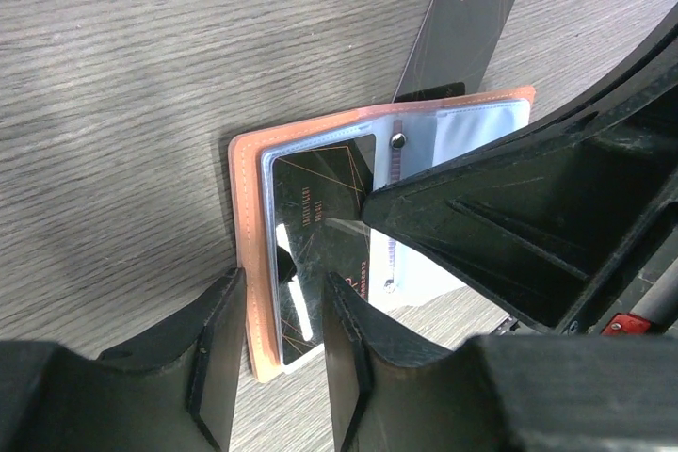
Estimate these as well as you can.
### Dragging a cursor across the photo from the left edge to the right edge, which would it pass first, the salmon-tan folding leather-look wallet or the thin credit card near (322, 176)?
the thin credit card

### With the camera's rightward direction counted as positive, is the sideways correction the gripper needs to line up with the salmon-tan folding leather-look wallet negative or positive?
positive

